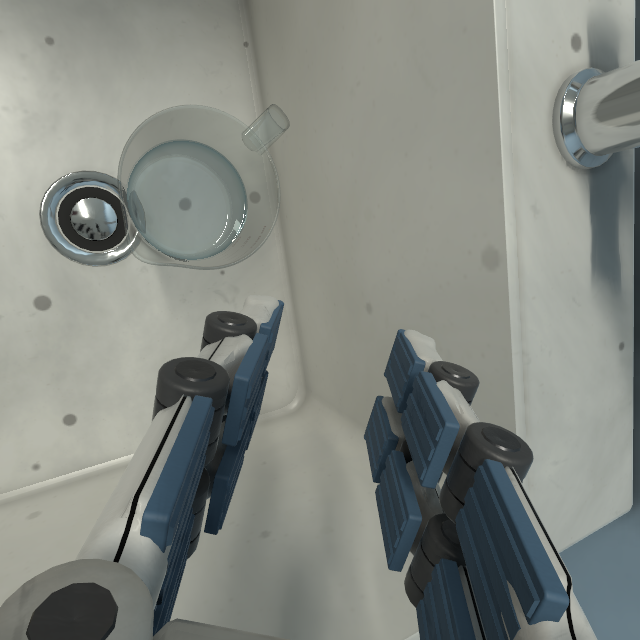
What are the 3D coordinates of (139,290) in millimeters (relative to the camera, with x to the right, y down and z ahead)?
(-187, -30, 454)

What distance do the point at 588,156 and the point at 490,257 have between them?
0.078 meters

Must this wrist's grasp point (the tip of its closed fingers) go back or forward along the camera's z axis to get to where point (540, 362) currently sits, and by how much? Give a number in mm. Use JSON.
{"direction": "forward", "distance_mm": 119}

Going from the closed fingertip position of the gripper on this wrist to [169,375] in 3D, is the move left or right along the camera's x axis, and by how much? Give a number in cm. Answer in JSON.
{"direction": "left", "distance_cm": 3.3}

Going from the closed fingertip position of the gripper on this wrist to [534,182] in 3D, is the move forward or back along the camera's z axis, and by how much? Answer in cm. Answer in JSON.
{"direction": "forward", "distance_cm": 9.8}

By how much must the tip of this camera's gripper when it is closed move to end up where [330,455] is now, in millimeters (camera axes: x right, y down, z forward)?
(9, 109, 293)

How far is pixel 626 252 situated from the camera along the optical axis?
287 mm

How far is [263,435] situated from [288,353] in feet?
0.330

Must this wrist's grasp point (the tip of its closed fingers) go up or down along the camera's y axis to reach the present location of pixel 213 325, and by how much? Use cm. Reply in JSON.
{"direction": "up", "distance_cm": 2.5}

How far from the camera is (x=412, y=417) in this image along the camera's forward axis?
0.122m

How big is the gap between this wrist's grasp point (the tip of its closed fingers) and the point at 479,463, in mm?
62

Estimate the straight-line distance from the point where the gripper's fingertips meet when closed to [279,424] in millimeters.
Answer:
384

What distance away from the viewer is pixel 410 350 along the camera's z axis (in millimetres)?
141

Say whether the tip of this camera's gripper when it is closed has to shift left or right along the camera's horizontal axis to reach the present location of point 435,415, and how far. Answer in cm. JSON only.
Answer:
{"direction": "right", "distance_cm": 2.6}

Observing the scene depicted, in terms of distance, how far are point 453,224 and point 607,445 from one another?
7.46 inches

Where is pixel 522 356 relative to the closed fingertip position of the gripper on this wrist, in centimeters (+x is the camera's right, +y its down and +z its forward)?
(11.8, -0.5, 11.3)

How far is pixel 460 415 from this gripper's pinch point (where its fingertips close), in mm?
50

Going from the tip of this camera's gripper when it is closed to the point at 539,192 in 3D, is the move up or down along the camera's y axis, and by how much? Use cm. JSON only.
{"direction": "up", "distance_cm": 9.8}

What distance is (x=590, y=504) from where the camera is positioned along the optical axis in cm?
30.5

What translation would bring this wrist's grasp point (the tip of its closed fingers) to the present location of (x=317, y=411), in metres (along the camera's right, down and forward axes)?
(-0.005, 0.081, 0.367)
